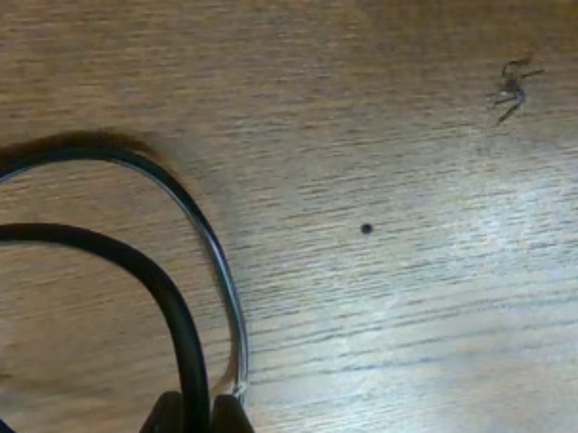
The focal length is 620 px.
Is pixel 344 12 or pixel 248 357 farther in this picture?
pixel 248 357

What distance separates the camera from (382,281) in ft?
0.611

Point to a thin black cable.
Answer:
[54,237]

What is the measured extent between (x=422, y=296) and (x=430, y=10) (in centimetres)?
9.0

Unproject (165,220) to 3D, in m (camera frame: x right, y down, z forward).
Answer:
(-0.030, 0.001, 0.149)

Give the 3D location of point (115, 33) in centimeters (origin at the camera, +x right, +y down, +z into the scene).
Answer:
(-3.5, -3.6, 11.9)

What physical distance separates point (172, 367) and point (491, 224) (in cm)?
10.1

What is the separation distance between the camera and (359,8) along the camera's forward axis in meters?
0.135

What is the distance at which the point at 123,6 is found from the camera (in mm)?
117

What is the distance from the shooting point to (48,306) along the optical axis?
5.98 inches

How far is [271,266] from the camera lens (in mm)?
169

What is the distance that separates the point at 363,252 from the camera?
177mm

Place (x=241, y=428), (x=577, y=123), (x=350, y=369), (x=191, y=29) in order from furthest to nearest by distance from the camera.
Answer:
(x=350, y=369), (x=577, y=123), (x=191, y=29), (x=241, y=428)

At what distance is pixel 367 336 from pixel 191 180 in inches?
3.35

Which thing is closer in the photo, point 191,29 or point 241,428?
point 241,428

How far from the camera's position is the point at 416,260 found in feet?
0.610

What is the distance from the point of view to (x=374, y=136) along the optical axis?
15.5 cm

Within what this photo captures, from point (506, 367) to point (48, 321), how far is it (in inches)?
6.40
